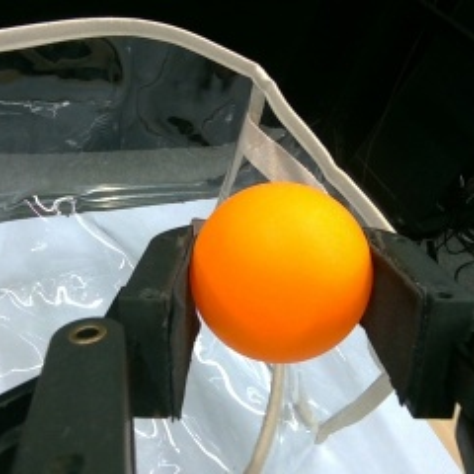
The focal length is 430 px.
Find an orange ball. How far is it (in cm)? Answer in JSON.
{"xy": [281, 271], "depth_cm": 8.2}
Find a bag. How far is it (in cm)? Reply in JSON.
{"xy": [38, 143], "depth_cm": 30.2}
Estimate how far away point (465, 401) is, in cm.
7.0
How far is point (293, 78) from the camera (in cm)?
135.7
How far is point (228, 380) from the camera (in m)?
0.356
